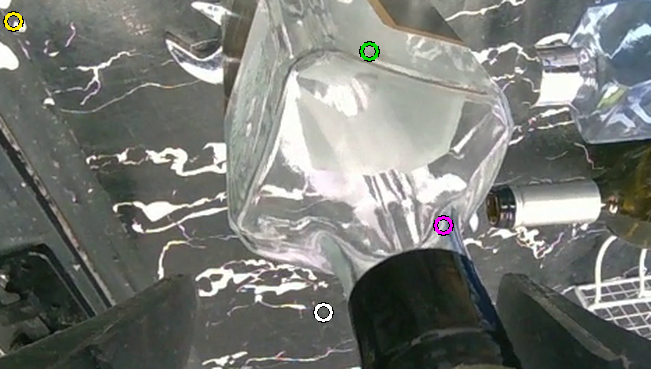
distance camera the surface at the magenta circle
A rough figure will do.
approx. 14 centimetres
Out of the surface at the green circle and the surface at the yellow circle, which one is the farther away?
the surface at the yellow circle
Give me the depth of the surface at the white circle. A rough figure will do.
approx. 49 centimetres
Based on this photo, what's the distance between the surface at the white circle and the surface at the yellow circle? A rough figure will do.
approx. 30 centimetres
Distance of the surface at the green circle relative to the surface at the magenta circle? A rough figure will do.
approx. 5 centimetres
